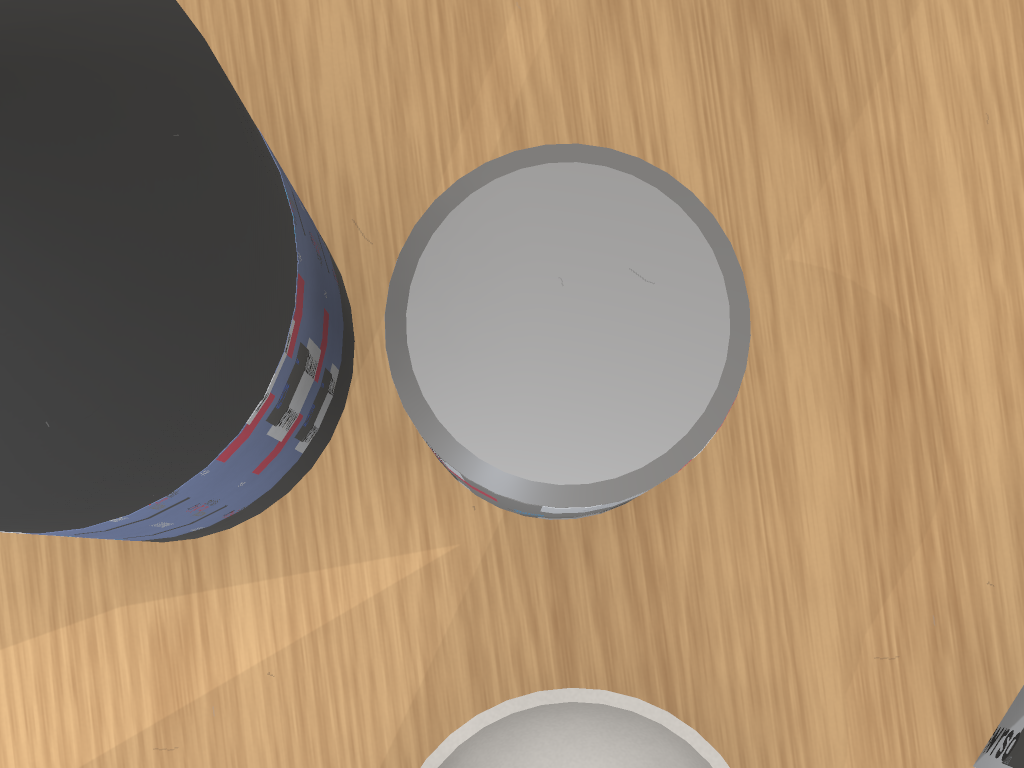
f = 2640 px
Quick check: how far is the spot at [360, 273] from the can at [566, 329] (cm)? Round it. 13 centimeters
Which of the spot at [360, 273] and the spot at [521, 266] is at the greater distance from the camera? The spot at [360, 273]
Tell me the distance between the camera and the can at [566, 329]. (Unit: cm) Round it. 47 centimeters
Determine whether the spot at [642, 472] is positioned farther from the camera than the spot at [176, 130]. Yep
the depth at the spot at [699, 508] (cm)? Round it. 59 centimeters
